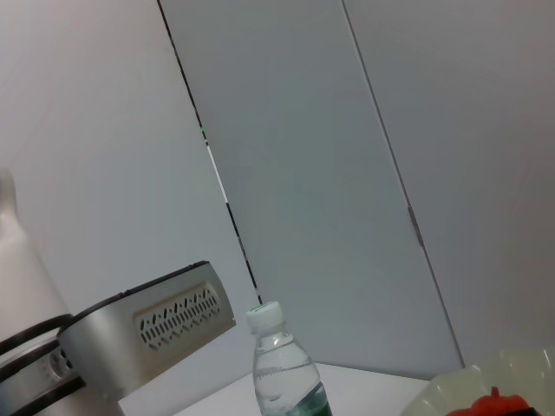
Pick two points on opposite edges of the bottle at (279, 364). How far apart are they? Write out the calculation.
Physical span ≈ 5.2 cm
Opposite edges: (252, 373), (309, 356)
Span in pixels = sqrt((309 - 252)^2 + (373 - 356)^2) = 59 px
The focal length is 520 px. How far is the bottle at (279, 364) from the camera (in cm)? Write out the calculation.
Distance from the camera = focal length * physical span / span in pixels = 520 * 5.2 / 59 = 45.8 cm
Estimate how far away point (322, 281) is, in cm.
76.7
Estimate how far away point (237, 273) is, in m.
0.919
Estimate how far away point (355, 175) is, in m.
0.644
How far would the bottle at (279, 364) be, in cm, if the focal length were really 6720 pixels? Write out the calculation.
Distance from the camera = focal length * physical span / span in pixels = 6720 * 5.2 / 59 = 592.3 cm
